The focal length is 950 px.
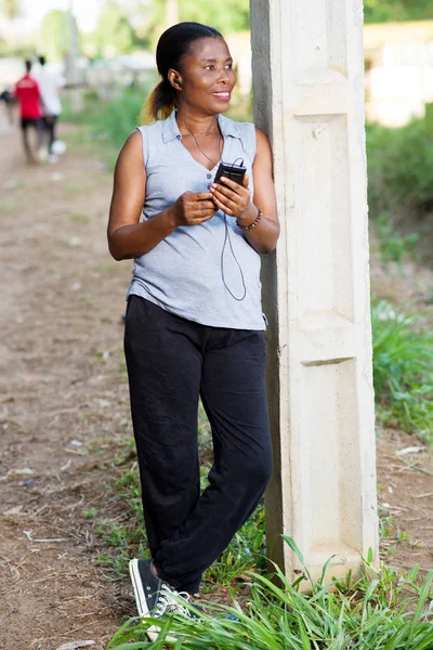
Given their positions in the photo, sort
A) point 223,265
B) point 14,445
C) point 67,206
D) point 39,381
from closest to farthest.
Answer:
point 223,265 < point 14,445 < point 39,381 < point 67,206

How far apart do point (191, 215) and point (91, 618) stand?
1.46 metres

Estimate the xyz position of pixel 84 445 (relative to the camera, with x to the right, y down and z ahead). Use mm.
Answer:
(-680, 624, 4922)

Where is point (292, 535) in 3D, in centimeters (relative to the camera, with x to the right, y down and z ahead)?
(25, 70, 318)

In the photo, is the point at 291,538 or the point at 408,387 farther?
the point at 408,387

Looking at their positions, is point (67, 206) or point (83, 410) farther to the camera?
point (67, 206)

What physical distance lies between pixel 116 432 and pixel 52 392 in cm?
98

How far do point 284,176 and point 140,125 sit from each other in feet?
1.65

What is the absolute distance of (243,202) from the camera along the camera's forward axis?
2.70 metres

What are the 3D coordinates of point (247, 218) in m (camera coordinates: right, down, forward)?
(0.09, -0.31, 2.79)

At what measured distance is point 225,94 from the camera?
115 inches

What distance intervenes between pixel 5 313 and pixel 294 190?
17.1ft

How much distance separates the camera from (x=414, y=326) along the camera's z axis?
22.6 feet

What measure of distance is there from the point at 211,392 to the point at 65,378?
3.33m

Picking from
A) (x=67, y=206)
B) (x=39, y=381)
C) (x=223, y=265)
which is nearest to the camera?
(x=223, y=265)

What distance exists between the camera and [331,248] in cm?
311

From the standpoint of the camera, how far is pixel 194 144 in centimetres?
296

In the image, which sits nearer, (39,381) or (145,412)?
(145,412)

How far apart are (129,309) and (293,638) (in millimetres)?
1081

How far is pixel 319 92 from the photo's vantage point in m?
3.01

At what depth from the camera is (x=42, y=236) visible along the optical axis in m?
10.6

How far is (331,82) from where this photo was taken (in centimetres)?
301

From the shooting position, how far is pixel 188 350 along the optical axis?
9.53 feet
